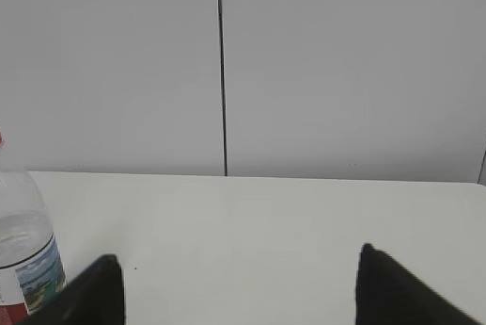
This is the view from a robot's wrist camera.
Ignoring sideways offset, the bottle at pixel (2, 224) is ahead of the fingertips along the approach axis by 7.6 in.
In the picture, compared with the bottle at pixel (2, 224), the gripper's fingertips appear lower.
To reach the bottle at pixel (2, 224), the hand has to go left.
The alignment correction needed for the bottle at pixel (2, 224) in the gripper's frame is 6.5 in to the left and 3.5 in down.
